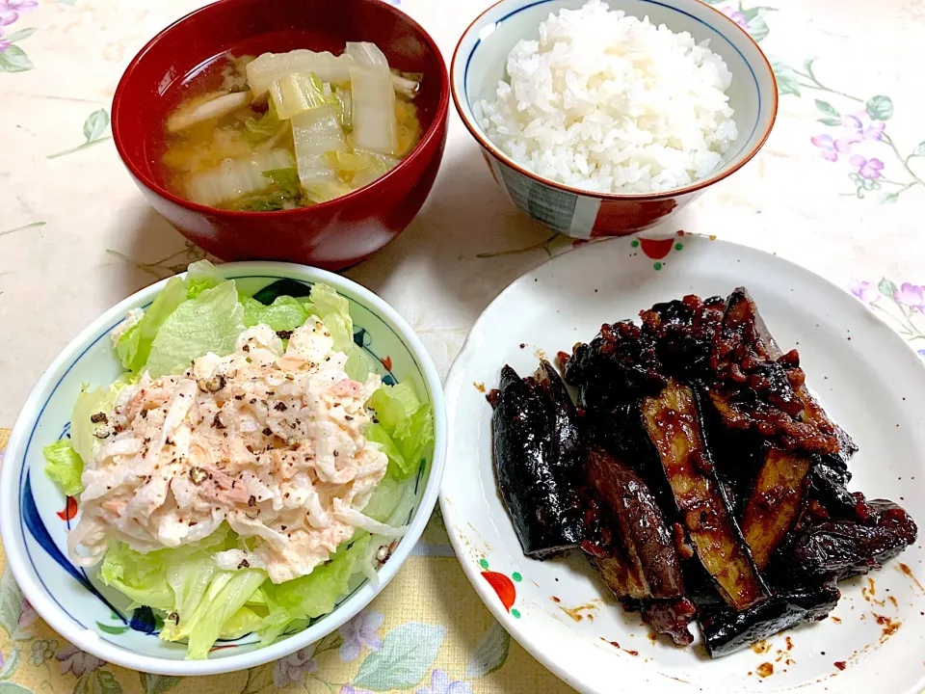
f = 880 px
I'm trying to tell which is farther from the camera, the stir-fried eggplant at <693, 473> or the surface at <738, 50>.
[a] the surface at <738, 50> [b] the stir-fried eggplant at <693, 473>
[a] the surface at <738, 50>
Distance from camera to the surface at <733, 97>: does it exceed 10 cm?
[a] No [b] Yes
[b] Yes
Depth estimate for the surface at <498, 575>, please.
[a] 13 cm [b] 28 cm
[b] 28 cm
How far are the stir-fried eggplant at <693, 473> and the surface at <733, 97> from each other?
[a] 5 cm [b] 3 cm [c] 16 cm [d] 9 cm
[c] 16 cm
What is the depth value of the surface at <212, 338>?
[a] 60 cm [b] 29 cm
[b] 29 cm
